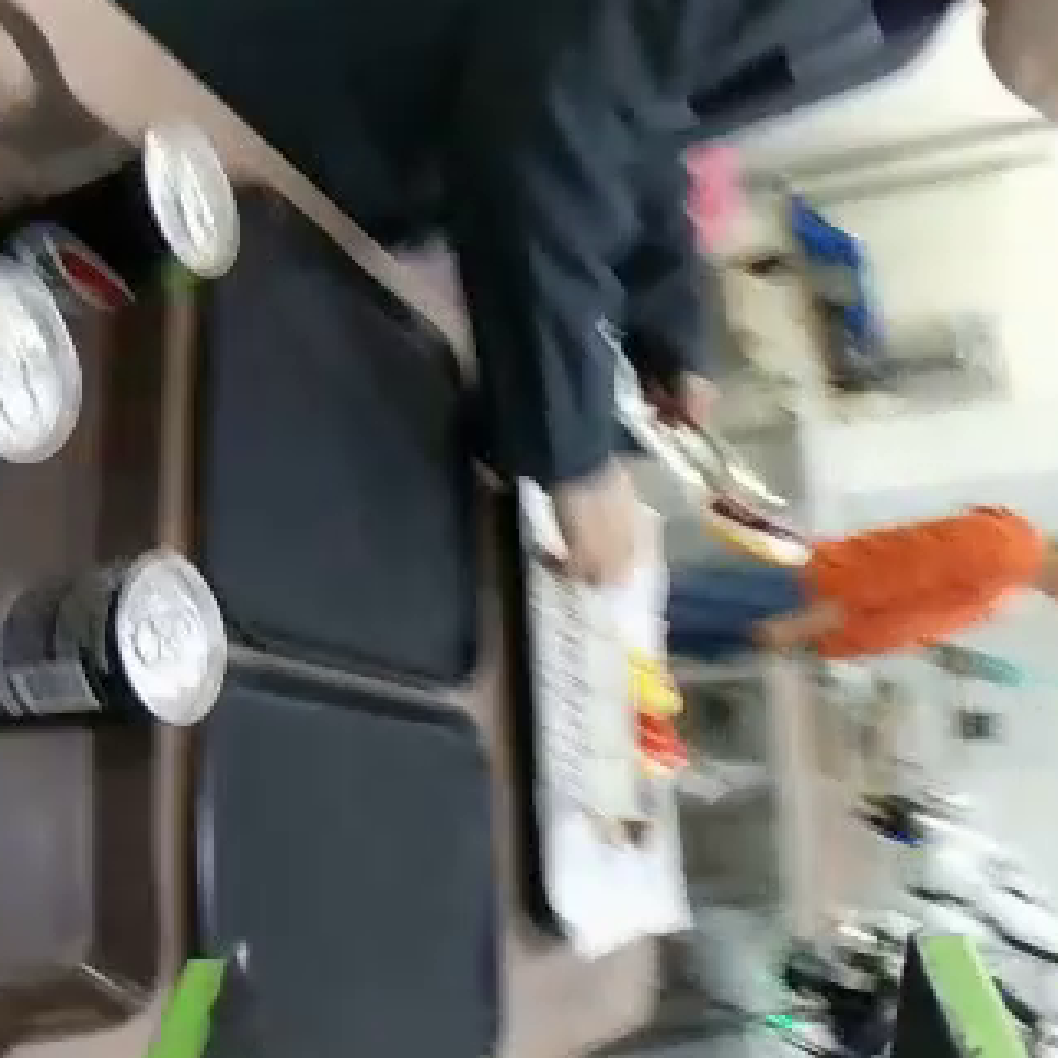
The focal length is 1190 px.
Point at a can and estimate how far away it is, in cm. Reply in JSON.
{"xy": [123, 635], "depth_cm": 34.2}
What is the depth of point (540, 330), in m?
0.75
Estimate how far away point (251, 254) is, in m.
0.64
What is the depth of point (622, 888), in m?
0.99
